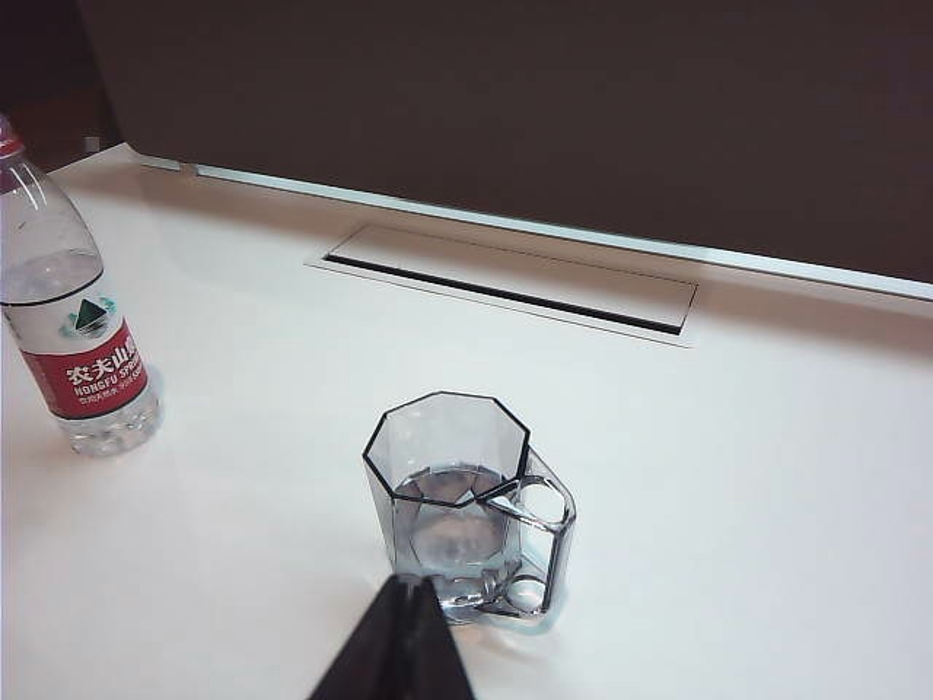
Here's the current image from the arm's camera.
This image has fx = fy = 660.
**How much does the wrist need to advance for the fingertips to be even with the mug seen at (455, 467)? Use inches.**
8.9 in

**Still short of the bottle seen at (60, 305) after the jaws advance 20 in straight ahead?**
no

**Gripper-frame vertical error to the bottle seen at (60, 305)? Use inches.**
down 4.2 in

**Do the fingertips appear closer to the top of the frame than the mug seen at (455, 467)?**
no

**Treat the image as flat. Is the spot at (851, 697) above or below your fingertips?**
below

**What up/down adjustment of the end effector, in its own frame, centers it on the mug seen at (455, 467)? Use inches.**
down 6.9 in

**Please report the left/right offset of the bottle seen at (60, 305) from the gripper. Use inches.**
left 9.7 in

